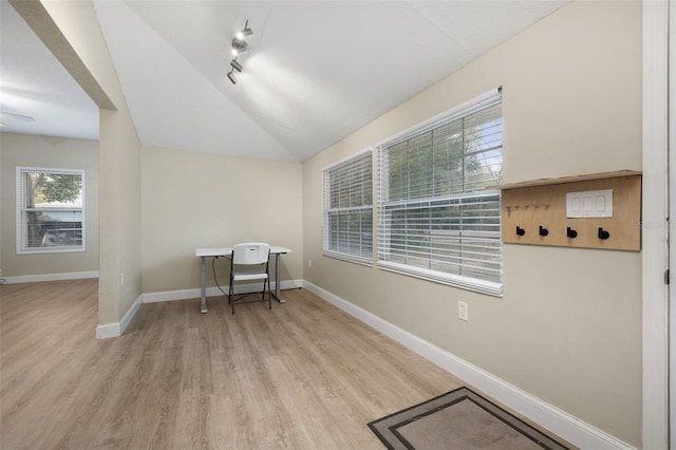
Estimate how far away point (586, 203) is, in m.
1.376
